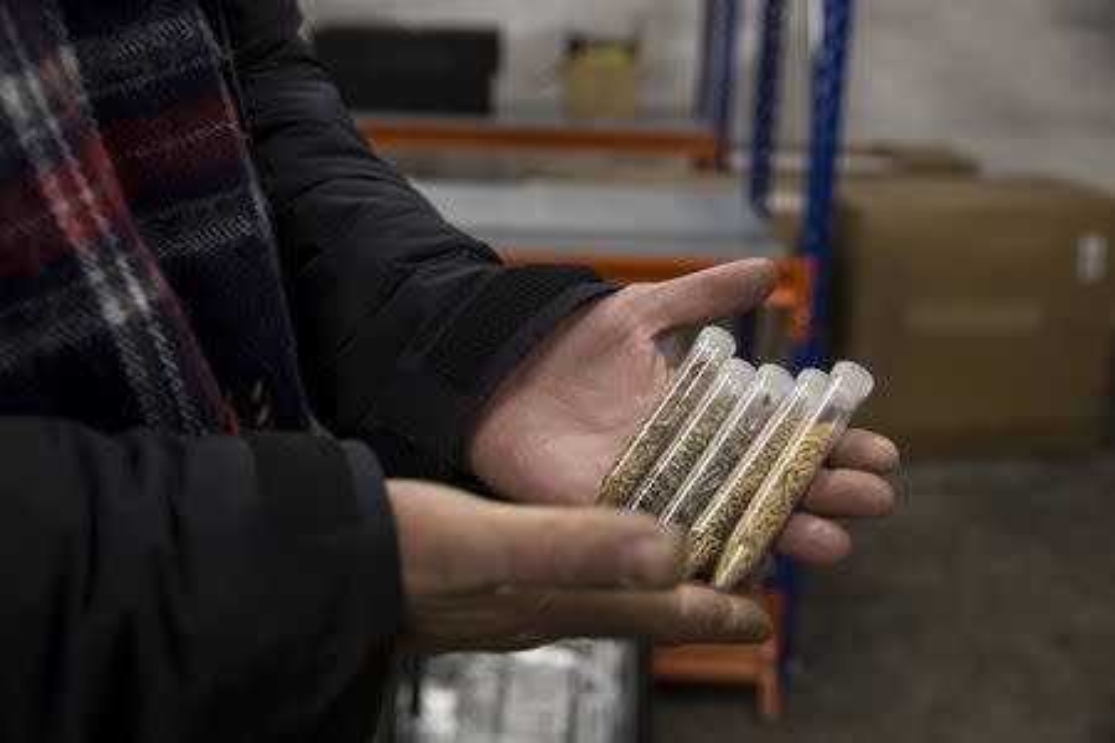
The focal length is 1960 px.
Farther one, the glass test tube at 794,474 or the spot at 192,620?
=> the glass test tube at 794,474
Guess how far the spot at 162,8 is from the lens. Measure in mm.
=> approximately 687 mm
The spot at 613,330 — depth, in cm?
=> approximately 77.8 cm
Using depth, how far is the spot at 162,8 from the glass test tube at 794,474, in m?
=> approximately 0.288 m
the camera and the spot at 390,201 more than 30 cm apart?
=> yes
